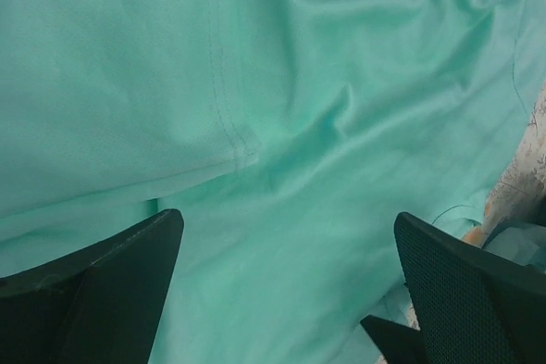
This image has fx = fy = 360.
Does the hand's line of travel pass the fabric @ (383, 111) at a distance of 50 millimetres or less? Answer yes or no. No.
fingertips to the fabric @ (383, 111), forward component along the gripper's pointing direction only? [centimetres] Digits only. 13.3
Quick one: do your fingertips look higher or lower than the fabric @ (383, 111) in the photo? Lower.
